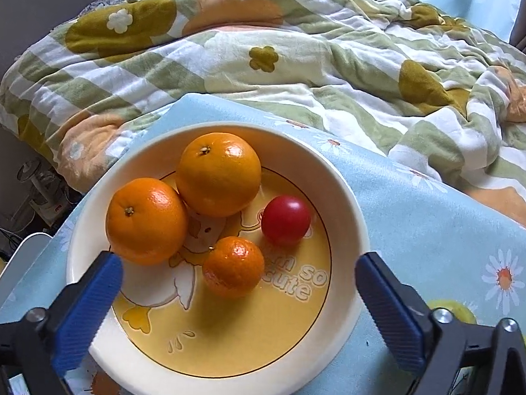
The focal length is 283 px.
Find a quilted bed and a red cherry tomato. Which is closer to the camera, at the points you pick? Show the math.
Quilted bed: pixel (281, 59), depth ≈ 56.0 cm
Red cherry tomato: pixel (286, 221), depth ≈ 16.9 cm
Depths: 16.9 < 56.0
Closer: red cherry tomato
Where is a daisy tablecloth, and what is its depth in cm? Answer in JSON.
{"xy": [442, 229], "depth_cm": 17.3}
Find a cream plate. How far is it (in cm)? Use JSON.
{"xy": [348, 216], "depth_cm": 16.2}
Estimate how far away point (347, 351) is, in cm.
14.3
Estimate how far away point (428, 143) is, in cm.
33.4
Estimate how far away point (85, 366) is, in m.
0.154
